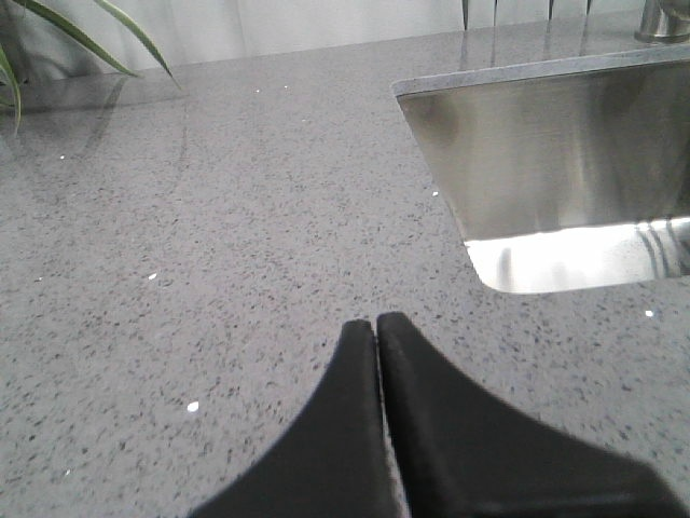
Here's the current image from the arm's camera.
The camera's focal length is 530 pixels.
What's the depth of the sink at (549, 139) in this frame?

Around 0.556 meters.

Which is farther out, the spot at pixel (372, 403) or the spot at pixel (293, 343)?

The spot at pixel (293, 343).

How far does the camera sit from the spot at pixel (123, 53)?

Around 0.666 meters.

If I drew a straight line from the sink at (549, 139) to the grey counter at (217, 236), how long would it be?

Around 0.394 meters.

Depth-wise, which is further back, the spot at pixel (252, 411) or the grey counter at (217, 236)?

The grey counter at (217, 236).

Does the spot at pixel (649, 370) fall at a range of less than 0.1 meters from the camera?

No.

